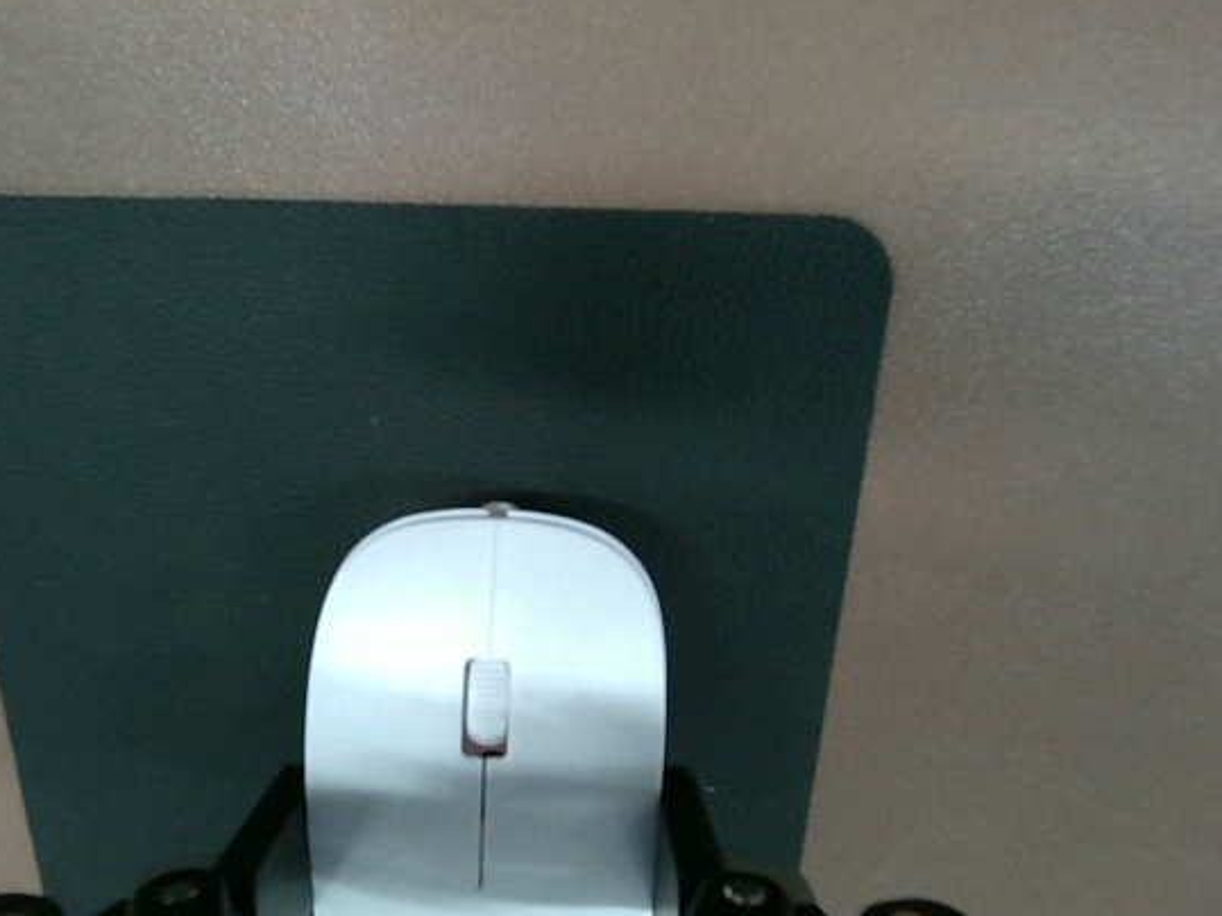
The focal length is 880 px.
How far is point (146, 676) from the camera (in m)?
0.172
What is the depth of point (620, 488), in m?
0.154
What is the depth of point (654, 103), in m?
0.133
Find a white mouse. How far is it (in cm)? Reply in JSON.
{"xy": [484, 690], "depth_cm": 13.4}
